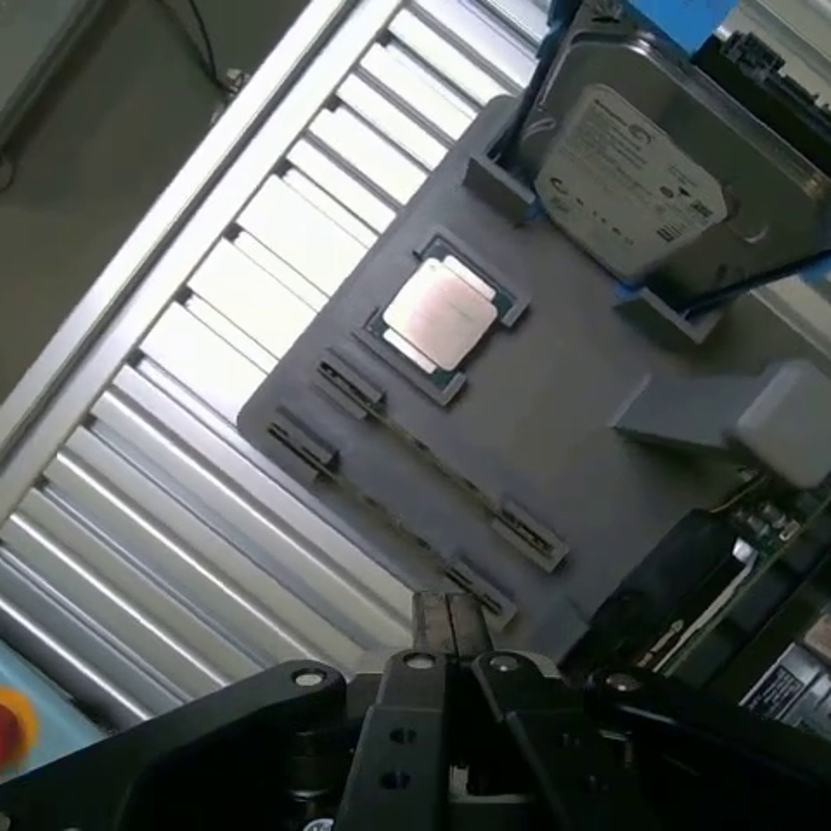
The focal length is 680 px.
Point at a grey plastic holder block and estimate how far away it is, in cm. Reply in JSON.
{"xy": [521, 431], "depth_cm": 32.8}
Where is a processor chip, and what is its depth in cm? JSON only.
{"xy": [442, 312], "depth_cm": 31.4}
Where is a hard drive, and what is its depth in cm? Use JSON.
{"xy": [698, 173], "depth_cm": 20.6}
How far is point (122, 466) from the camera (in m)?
0.347
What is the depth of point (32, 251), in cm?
118.9
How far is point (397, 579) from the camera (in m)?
0.341
